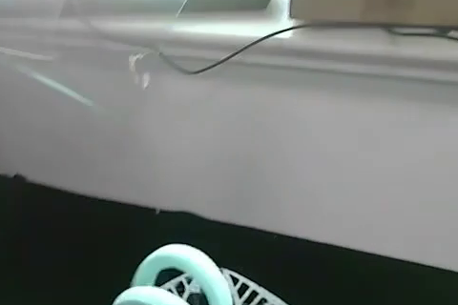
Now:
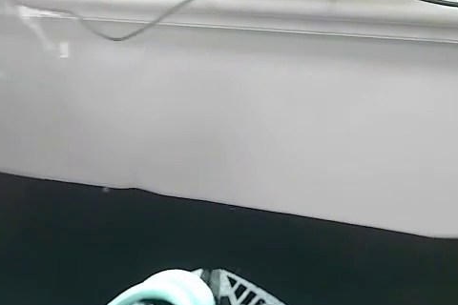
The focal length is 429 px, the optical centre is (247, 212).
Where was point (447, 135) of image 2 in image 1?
out of view
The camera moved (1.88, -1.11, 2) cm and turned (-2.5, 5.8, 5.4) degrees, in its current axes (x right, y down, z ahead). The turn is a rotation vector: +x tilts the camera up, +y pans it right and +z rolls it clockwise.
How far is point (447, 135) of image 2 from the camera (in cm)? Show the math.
Same point in image 1: out of view, so can't triangulate
Estimated depth ≈ 34.2 cm
